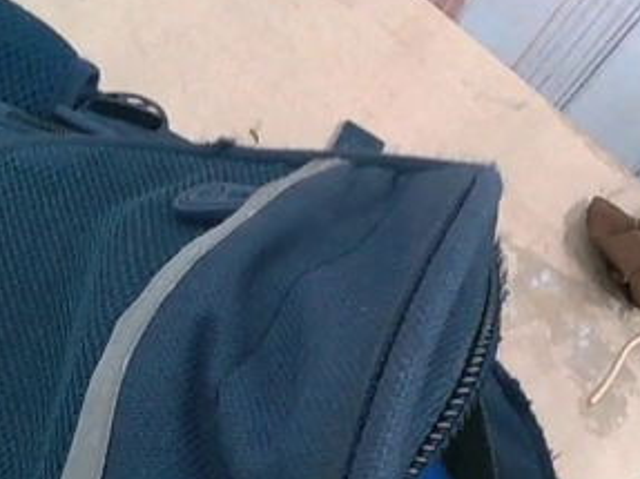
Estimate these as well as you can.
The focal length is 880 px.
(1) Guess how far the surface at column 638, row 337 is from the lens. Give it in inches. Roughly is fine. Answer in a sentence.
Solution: Along the camera's viewing axis, the surface at column 638, row 337 is 18 inches out.
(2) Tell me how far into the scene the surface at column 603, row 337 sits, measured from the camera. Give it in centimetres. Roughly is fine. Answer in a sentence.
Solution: From the viewpoint of this photo, the surface at column 603, row 337 is 44 centimetres away.
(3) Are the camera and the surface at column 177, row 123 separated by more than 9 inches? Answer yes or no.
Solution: yes
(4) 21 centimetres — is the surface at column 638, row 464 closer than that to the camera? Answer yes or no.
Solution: no
